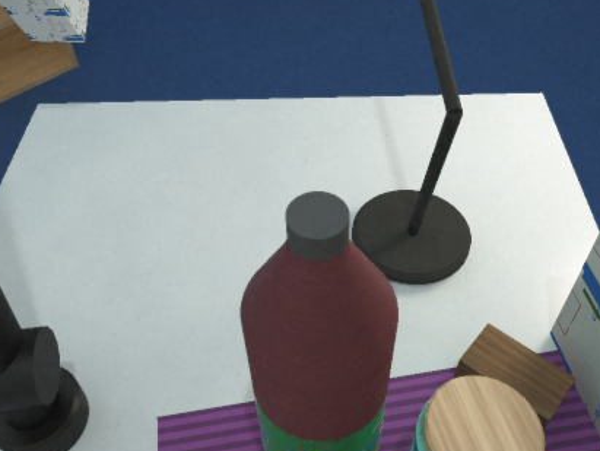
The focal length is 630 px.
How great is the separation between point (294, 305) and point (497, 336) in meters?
0.314

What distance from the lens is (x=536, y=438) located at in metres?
0.392

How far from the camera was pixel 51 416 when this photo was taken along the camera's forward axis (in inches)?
20.66

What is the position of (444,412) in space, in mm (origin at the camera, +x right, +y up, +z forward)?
(90, -117, 404)

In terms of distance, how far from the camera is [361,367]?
327mm

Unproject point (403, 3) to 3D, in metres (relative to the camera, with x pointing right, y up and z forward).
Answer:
(0.367, 0.787, 2.197)

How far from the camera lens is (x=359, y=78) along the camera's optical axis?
1924mm

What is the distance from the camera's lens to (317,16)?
2161mm

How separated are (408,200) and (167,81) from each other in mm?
1430

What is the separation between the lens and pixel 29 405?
18.63 inches

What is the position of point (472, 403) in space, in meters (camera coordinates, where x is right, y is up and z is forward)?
(0.109, -0.112, 0.407)

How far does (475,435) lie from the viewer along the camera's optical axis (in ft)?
1.292

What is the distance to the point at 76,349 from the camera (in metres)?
0.605

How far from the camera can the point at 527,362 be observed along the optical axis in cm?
54.9
